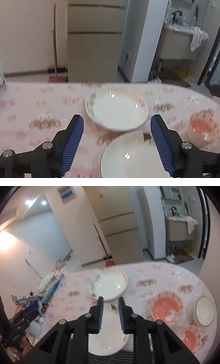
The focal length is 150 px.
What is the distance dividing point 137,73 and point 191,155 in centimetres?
173.3

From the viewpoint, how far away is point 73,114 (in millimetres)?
436

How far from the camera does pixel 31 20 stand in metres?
1.35

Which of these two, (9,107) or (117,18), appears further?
(117,18)

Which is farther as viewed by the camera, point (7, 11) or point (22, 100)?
point (7, 11)

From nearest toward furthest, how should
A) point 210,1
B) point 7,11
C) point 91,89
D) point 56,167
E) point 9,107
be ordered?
point 56,167 < point 9,107 < point 91,89 < point 7,11 < point 210,1

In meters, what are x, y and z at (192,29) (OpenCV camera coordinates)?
(1.116, -0.796, 1.614)

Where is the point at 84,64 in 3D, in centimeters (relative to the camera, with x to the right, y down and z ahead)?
(-25.5, -24.1, 137.9)

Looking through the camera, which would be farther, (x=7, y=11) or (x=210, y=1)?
(x=210, y=1)

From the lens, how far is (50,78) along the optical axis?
1.72m

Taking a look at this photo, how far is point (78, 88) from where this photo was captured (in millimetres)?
546

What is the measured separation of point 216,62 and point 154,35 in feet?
4.21

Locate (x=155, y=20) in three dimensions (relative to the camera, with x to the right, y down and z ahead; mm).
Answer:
(477, -730, 1352)

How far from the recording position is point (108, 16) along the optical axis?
1.15 meters

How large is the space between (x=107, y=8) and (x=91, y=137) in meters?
1.09

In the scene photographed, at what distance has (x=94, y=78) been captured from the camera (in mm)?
1520

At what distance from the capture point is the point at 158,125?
100 millimetres

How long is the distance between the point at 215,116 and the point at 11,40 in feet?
6.68

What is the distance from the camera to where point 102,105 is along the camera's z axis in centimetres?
48.8

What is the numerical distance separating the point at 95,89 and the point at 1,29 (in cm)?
165.2

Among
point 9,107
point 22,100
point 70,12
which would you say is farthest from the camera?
point 70,12

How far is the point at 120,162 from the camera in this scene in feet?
1.04

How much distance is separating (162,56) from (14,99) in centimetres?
167.7
